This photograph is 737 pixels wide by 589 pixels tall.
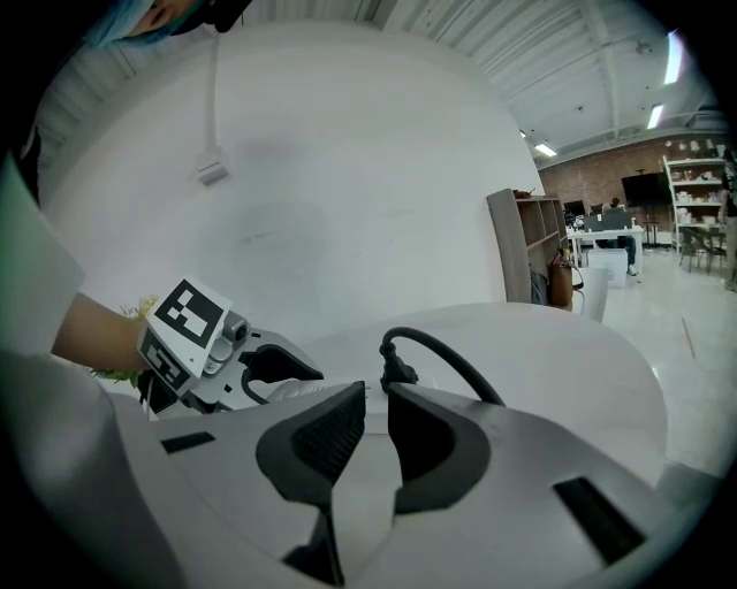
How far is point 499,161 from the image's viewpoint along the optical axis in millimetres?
729

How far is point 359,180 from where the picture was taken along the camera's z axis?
20.08 inches

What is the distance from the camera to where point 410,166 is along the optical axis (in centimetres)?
56.0

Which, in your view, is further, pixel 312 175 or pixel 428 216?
pixel 428 216

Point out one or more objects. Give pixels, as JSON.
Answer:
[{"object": "plug", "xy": [397, 365]}]

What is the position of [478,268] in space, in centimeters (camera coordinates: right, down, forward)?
(47.5, -10.2, 69.2)

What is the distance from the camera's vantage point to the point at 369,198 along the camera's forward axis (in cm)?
52.4

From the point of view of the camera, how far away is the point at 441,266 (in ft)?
2.06

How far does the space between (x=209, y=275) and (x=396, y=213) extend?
2.042ft

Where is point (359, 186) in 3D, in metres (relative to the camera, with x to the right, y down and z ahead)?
(-0.035, -0.340, 0.512)

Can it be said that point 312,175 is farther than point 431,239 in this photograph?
No

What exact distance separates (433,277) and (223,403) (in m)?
0.64

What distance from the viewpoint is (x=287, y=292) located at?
0.47m

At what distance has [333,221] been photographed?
1.631 ft

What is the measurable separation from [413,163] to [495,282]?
2.132 feet

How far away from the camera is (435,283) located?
0.62m

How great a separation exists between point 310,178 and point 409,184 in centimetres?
34.3

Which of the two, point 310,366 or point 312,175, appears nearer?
point 310,366
